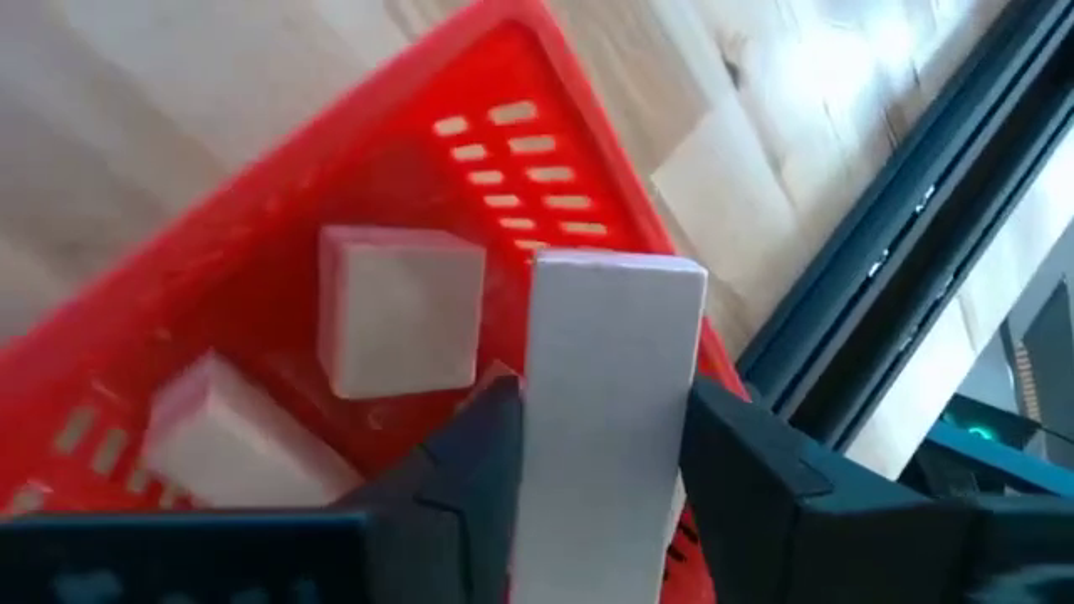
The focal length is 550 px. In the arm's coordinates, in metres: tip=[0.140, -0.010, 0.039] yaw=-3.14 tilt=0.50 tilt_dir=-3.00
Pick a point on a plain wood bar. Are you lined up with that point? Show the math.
Plain wood bar: at (608, 403)
Going straight down, the gripper lands at: (602, 396)
Offset right in the picture ≈ -0.008 m
Offset up in the picture ≈ 0.006 m
Picture right, in the arm's axes = (cos(yaw), sin(yaw)) = (cos(-3.14), sin(-3.14)) = (-1.000, -0.002)
Picture up, in the arm's axes = (-sin(yaw), cos(yaw)) = (0.002, -1.000)
Move = offset right × picture right + offset up × picture up = -0.008 × (-1.000, -0.002) + 0.006 × (0.002, -1.000) = (0.008, -0.006) m
Target = tip + move = (0.140, -0.010) + (0.008, -0.006) = (0.148, -0.016) m
Distance to move = √(0.008² + (-0.006)²) = 0.010 m
Lined up (within 0.02 m)? 0.010 < 0.02, so yes
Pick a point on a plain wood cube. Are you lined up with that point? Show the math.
Plain wood cube: at (400, 314)
Going straight down, the gripper lands at: (602, 396)
Offset right in the picture ≈ -0.032 m
Offset up in the picture ≈ 0.013 m
Picture right, in the arm's axes = (cos(yaw), sin(yaw)) = (cos(-3.14), sin(-3.14)) = (-1.000, -0.002)
Picture up, in the arm's axes = (-sin(yaw), cos(yaw)) = (0.002, -1.000)
Move = offset right × picture right + offset up × picture up = -0.032 × (-1.000, -0.002) + 0.013 × (0.002, -1.000) = (0.032, -0.013) m
Target = tip + move = (0.140, -0.010) + (0.032, -0.013) = (0.172, -0.023) m
Distance to move = √(0.032² + (-0.013)²) = 0.035 m
Lined up (within 0.02 m)? 0.035 ≥ 0.02, so no
